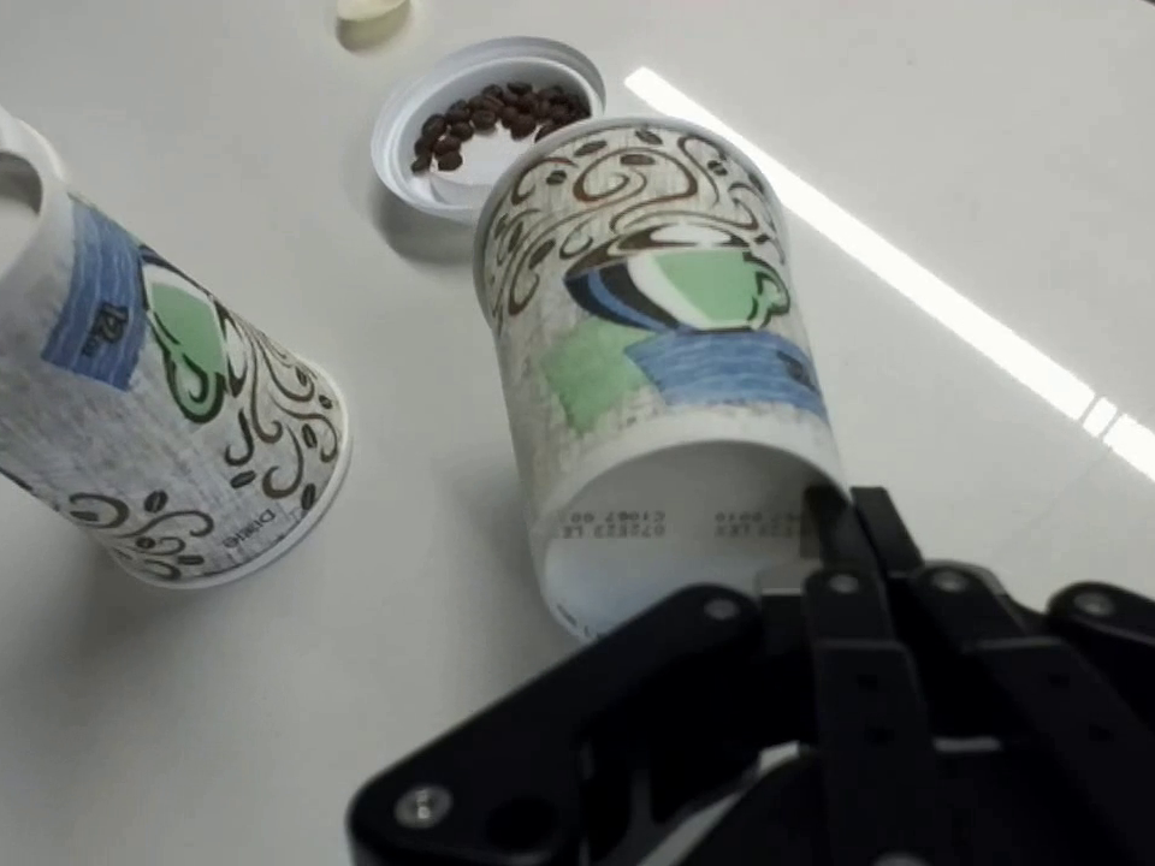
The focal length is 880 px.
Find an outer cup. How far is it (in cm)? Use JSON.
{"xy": [99, 377], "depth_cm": 21.2}
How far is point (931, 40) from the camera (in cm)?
34.9
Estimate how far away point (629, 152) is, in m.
0.21
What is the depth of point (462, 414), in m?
0.30
